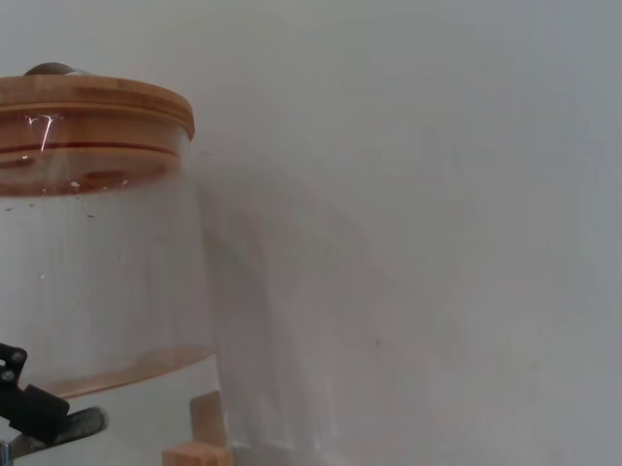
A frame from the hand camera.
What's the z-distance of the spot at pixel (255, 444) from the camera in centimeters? 41.3
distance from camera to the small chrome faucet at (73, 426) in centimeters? 27.5
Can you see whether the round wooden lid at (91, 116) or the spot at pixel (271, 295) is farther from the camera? spot at pixel (271, 295)
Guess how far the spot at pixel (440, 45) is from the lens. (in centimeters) 36.5
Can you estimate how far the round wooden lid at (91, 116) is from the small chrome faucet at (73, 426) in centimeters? 14.4
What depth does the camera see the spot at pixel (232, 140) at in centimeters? 41.3
